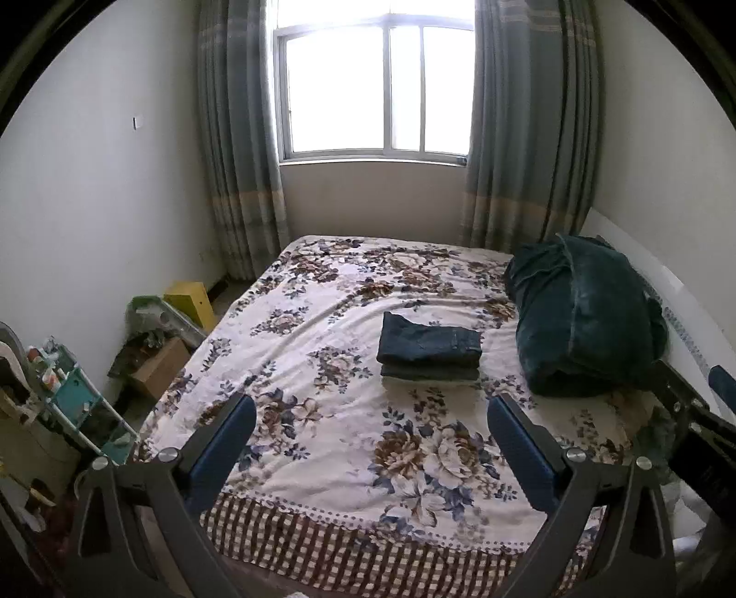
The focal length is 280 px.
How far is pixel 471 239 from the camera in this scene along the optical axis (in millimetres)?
1950

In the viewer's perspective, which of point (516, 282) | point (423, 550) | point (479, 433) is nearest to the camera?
point (423, 550)

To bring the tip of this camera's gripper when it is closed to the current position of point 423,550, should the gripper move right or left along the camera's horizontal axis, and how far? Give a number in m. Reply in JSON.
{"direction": "right", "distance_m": 0.125}

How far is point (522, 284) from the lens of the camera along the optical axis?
1.153m

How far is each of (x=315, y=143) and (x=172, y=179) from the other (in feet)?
3.984

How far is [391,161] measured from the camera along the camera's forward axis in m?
1.824

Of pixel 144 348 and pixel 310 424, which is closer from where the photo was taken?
pixel 310 424

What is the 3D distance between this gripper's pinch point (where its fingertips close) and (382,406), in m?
0.805

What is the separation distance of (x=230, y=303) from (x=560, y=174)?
111.99 inches

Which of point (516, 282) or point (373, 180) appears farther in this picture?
point (373, 180)

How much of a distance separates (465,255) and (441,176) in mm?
620

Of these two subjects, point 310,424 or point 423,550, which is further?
point 310,424

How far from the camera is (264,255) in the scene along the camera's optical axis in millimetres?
2358

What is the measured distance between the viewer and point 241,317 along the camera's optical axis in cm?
128.2

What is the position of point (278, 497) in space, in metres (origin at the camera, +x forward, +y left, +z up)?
(0.627, 0.265, -0.506)

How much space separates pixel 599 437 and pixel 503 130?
185.8 centimetres

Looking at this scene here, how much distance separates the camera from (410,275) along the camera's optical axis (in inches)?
60.47

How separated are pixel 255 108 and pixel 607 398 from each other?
2.813 meters

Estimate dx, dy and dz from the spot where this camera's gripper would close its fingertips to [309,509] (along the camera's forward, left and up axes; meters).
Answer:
(0.479, 0.173, -0.485)

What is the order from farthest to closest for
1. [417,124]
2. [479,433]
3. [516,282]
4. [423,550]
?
[417,124]
[516,282]
[479,433]
[423,550]

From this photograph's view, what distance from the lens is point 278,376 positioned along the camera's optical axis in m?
0.990

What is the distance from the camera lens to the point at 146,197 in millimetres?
1352

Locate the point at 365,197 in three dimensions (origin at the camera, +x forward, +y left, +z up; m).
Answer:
(2.021, 0.068, 0.884)

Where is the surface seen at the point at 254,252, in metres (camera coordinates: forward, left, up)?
(2.291, 1.053, 0.542)

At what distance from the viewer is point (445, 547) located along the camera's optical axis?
1.698ft

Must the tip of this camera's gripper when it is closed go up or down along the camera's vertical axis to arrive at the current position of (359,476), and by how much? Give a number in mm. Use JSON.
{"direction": "down", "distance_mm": 417}

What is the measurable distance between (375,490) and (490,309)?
98.5 cm
